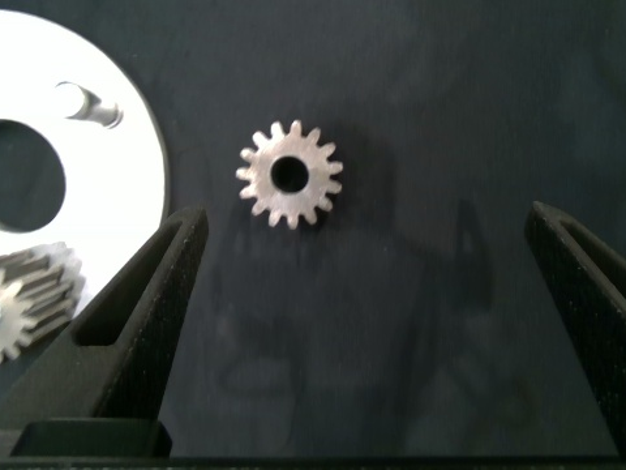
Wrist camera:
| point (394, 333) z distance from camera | 202 mm. |
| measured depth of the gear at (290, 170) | 188 mm. |
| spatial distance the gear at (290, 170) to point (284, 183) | 6 mm. |
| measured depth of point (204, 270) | 201 mm. |
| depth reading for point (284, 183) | 188 mm. |
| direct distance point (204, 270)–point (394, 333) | 95 mm. |
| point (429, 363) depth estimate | 203 mm. |
